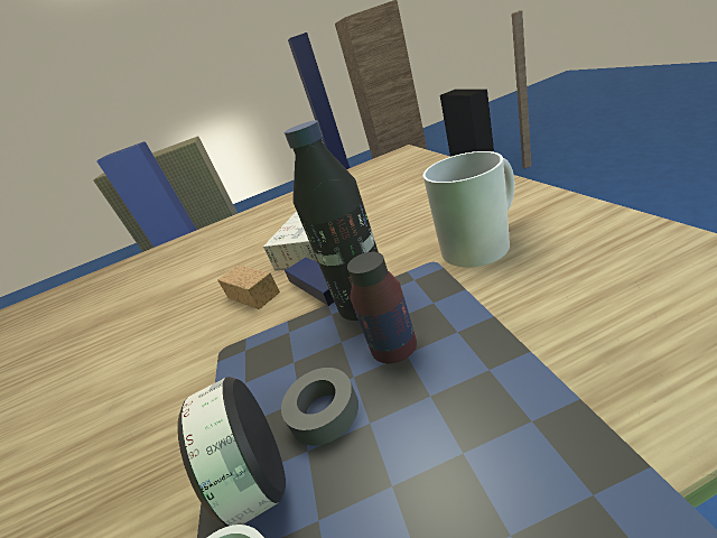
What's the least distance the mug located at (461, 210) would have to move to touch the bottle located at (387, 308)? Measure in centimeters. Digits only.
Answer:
11.0
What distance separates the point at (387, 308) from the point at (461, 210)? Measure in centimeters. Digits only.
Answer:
14.5
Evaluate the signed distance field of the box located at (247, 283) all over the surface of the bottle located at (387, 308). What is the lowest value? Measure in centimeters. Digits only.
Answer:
18.0
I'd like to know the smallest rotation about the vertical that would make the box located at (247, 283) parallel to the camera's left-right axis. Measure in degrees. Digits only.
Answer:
39
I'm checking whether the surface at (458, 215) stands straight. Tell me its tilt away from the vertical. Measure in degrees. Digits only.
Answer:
1
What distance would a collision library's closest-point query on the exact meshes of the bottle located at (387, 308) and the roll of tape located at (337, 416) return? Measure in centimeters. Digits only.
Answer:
3.4
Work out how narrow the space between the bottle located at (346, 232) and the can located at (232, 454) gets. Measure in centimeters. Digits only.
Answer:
12.9
